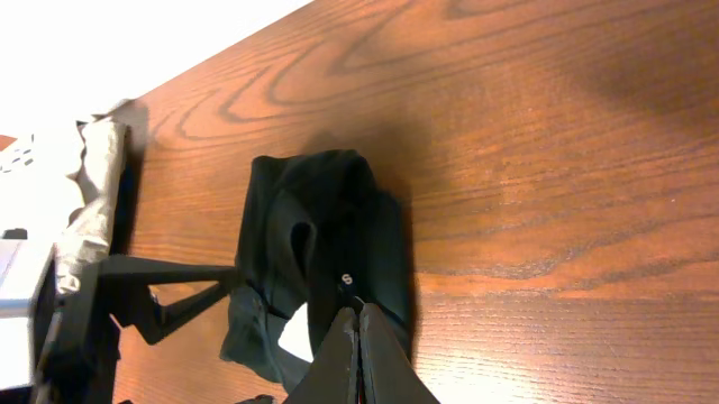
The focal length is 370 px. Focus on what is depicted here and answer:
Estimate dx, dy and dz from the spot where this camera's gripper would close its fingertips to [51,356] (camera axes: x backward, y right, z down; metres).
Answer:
(-0.073, -0.141, 0.038)

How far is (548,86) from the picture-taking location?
27.9 cm

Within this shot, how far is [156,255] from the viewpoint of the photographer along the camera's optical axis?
0.557 m

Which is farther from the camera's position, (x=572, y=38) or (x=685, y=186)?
(x=572, y=38)

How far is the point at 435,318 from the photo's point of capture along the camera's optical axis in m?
0.300

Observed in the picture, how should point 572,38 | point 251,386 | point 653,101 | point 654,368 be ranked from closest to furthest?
point 654,368 < point 653,101 < point 572,38 < point 251,386

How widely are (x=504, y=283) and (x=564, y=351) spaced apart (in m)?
0.058

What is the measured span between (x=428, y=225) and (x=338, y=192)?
83mm

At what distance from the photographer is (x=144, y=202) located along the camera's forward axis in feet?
1.988

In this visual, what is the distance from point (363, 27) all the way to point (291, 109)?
124mm

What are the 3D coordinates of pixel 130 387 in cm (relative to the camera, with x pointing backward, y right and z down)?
(-54.1, -33.8, 28.1)

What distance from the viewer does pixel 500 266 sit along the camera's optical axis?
0.278 meters

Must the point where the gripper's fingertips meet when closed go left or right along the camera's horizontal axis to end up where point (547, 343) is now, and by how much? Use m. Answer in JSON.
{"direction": "right", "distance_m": 0.134}

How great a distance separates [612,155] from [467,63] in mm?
139

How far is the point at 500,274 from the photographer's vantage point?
27.7 cm

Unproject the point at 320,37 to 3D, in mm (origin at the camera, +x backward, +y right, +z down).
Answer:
(-430, -42, -193)

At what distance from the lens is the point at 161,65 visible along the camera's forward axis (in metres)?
0.576

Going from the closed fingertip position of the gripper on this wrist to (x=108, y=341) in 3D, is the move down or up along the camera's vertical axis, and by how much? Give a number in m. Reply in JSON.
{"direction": "down", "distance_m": 0.042}

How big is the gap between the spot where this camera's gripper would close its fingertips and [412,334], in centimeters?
23.3

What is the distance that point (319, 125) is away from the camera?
1.338ft

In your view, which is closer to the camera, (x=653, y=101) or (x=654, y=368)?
(x=654, y=368)

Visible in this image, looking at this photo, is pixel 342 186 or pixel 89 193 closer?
pixel 342 186

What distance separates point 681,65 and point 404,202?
21.3 cm

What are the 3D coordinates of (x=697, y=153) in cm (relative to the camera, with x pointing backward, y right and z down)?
(-22.4, 21.2, -2.9)

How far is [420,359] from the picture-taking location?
0.301 metres

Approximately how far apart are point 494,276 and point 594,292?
0.214 ft

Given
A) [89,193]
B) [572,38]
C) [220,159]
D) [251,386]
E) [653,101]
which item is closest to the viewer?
[653,101]
